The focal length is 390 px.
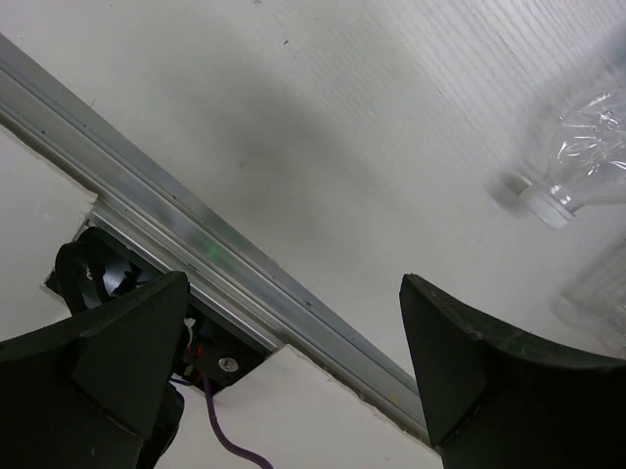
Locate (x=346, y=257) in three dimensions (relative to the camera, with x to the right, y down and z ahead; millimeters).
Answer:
(33, 15, 309)

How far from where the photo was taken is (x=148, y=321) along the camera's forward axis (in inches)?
4.57

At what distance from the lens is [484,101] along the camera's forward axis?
239mm

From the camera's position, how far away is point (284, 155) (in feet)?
0.894

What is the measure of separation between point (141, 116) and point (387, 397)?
340mm

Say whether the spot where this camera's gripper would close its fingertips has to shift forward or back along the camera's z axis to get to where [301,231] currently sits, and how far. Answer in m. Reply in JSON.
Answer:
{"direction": "forward", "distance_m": 0.152}

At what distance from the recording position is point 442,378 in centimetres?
10.4

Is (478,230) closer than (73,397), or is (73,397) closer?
(73,397)

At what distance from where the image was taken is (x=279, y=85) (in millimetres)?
249

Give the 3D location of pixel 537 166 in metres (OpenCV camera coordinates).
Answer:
(0.155, -0.048, 0.255)

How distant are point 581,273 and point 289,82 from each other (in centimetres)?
25.9

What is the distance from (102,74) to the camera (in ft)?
0.851

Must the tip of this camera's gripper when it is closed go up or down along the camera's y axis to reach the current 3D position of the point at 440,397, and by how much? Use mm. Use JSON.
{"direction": "down", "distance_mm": 27}

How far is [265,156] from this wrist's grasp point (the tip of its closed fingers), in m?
0.148

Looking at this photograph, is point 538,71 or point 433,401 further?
point 538,71

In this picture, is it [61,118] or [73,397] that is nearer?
[73,397]

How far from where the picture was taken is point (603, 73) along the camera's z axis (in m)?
0.224

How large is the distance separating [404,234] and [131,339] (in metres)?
0.226

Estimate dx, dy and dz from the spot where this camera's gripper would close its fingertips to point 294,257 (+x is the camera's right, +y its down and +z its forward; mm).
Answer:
(-3, -1, 165)

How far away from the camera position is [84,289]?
1.158 feet

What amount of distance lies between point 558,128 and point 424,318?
0.197 metres

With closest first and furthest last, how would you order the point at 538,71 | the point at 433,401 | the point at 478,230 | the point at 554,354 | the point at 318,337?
the point at 554,354 < the point at 433,401 < the point at 538,71 < the point at 478,230 < the point at 318,337

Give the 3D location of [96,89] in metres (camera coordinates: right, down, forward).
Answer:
(-0.146, -0.104, 0.265)

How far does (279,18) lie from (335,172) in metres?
0.104

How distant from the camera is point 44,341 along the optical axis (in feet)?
0.265

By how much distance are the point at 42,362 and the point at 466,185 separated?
0.261 meters

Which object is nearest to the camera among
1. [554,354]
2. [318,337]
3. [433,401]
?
[554,354]
